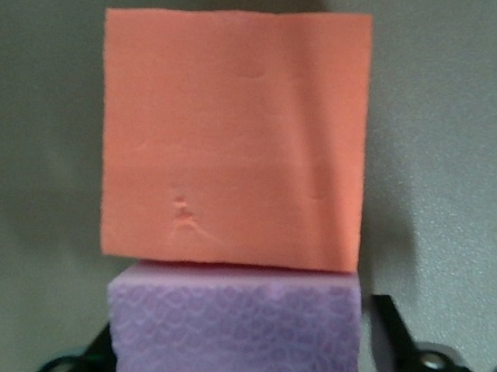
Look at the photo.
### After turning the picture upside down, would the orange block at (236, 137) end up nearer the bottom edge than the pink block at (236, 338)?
yes

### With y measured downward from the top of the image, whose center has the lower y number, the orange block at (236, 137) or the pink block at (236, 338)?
the orange block

